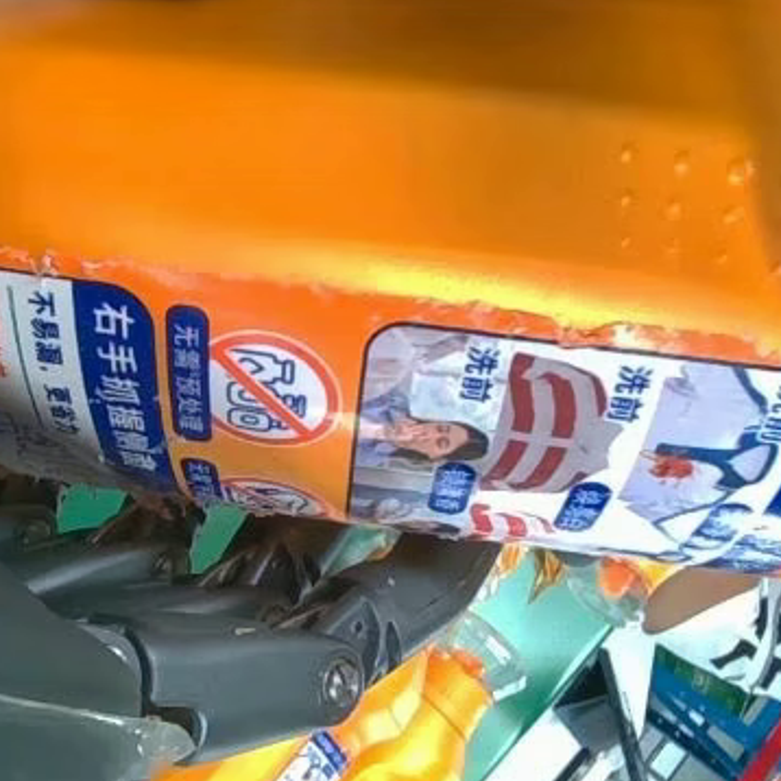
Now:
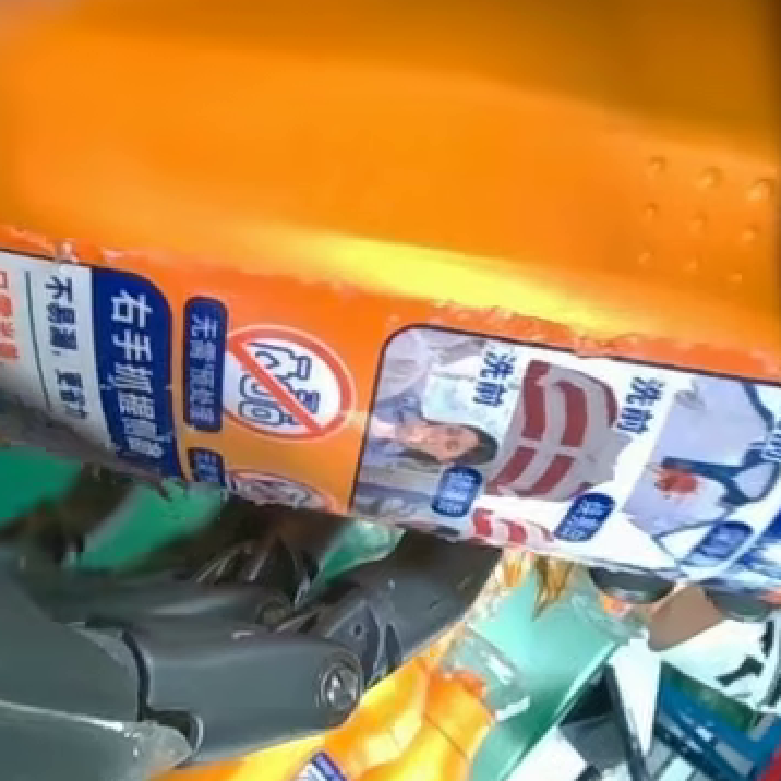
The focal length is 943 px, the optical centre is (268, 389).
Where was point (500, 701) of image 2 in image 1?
[498, 681]
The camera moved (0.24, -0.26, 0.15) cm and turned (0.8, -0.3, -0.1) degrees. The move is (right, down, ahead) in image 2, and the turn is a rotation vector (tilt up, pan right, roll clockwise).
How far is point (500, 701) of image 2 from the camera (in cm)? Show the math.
Match in image 1: (498, 681)
Lens distortion: small
Corrected for the turn = (498, 681) rotated by (-0.8, 0.3, 0.1) degrees = (504, 696)
Parallax in y = 696 − 701 = -5 px, too small to triangulate
Depth ≈ 51.1 cm
